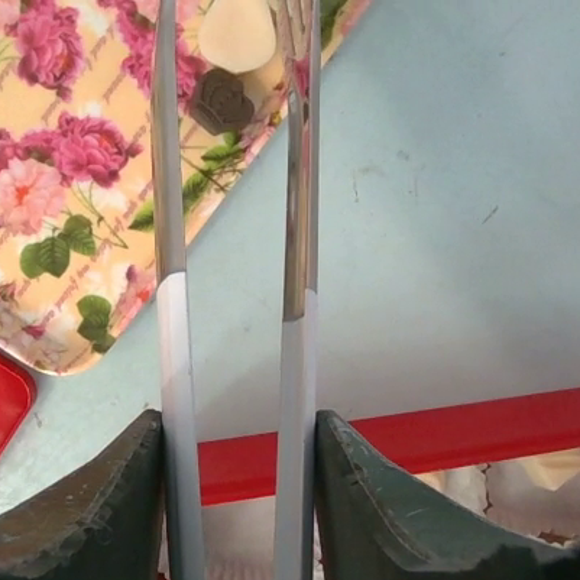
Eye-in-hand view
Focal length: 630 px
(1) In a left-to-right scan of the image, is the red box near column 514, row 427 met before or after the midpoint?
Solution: after
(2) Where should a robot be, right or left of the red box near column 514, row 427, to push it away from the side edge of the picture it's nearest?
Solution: right
